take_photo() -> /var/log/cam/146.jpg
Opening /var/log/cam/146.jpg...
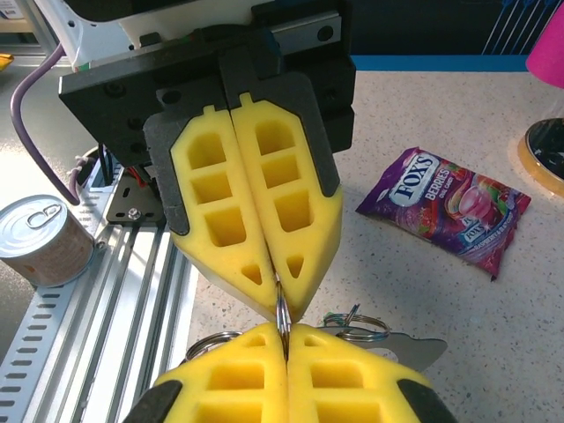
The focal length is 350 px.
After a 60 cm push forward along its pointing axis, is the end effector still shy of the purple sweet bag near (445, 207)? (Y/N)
N
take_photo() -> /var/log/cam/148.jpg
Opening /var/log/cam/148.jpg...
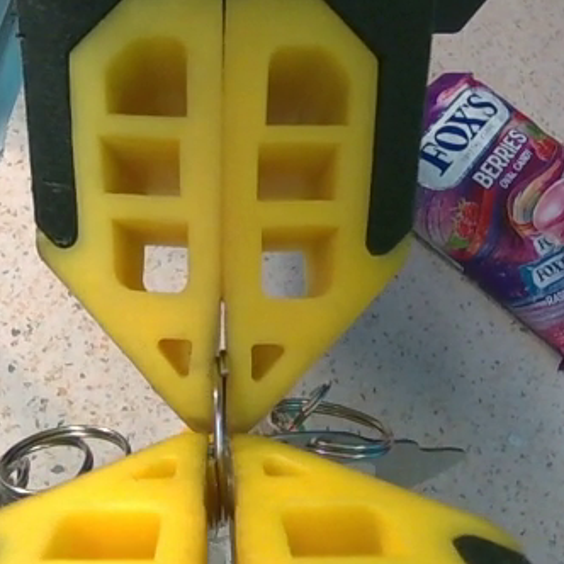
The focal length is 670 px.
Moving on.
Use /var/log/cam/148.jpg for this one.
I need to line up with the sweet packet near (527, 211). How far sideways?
right 17.3 cm
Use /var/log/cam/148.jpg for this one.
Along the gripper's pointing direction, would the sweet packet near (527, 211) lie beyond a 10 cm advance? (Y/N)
Y
